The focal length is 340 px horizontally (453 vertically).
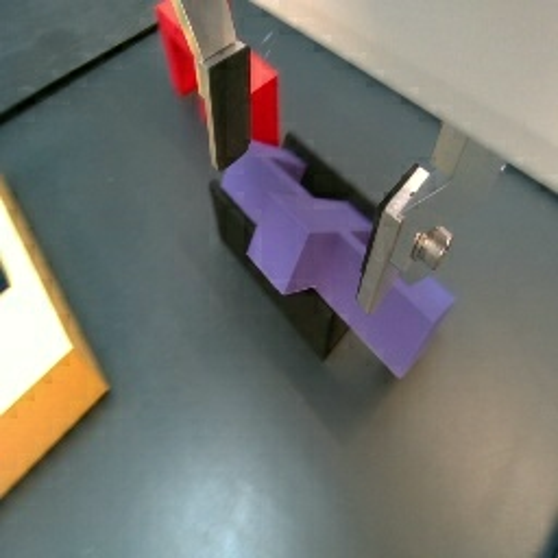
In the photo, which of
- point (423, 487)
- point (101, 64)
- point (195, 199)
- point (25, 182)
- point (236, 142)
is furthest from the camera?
point (101, 64)

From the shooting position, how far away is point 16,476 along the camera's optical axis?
0.21 meters

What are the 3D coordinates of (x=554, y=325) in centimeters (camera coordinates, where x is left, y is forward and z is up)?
(-20.7, 24.7, -2.4)

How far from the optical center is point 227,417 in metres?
0.23

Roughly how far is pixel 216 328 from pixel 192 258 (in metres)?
0.06

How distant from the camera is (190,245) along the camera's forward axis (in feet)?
0.97

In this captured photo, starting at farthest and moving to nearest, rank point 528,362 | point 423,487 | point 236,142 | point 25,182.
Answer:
point 25,182
point 528,362
point 423,487
point 236,142

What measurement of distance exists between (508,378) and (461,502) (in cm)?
7.6

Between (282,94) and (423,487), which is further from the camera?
(282,94)

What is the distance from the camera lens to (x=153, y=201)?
318 mm

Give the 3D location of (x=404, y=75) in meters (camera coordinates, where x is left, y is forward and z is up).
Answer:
(-0.027, 0.069, 0.031)

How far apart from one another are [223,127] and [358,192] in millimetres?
137

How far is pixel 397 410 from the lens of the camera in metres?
0.23

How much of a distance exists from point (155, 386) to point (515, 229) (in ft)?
1.00

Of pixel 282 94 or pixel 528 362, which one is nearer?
pixel 528 362

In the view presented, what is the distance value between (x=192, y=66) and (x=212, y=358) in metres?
0.26

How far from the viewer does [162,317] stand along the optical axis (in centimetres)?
26.6

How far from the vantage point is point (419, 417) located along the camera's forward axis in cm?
22.4

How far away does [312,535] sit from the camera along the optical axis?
19.9cm

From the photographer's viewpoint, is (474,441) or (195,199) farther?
(195,199)

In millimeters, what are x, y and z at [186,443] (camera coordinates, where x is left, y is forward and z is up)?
(57, 225, -80)

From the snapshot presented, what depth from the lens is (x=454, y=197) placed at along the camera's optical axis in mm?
96

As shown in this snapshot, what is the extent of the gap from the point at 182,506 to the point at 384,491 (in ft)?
0.41
